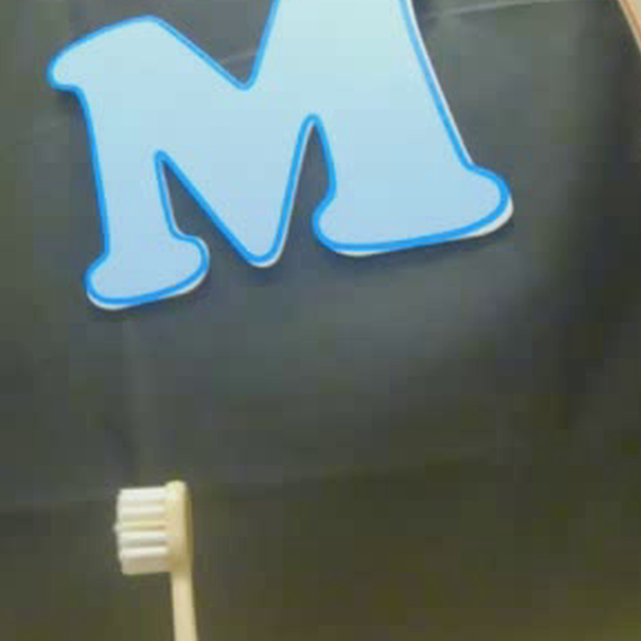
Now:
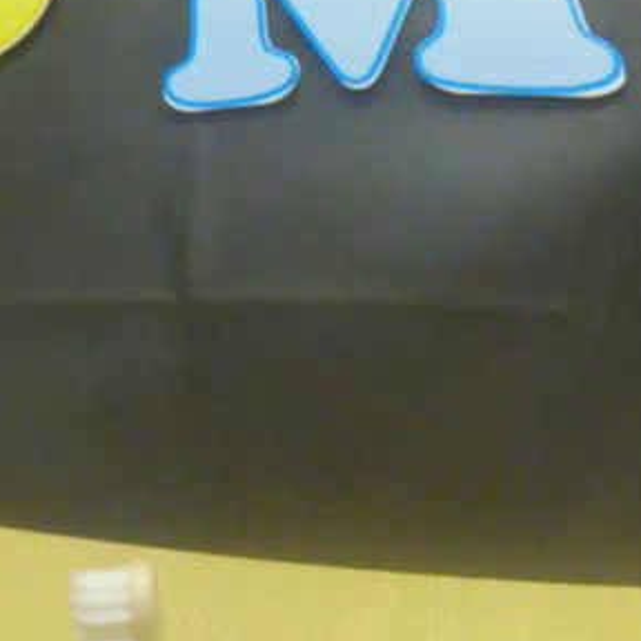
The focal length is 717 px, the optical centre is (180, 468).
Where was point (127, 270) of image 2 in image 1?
[83, 468]
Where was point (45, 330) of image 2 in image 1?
[17, 530]
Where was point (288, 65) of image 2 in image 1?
[197, 250]
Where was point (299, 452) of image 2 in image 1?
[271, 616]
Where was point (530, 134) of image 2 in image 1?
[433, 283]
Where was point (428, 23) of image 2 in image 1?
[321, 185]
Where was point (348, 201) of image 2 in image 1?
[273, 378]
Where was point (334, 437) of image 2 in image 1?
[301, 598]
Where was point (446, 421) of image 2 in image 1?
[401, 568]
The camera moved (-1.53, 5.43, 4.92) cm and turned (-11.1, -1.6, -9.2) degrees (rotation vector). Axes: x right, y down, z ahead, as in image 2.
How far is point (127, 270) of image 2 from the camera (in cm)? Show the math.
In image 1: (83, 468)
Lens distortion: too large to triangulate
Estimated depth ≈ 58.9 cm
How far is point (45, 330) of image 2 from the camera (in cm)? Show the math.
In image 1: (17, 530)
Lens distortion: too large to triangulate
Estimated depth ≈ 63.2 cm
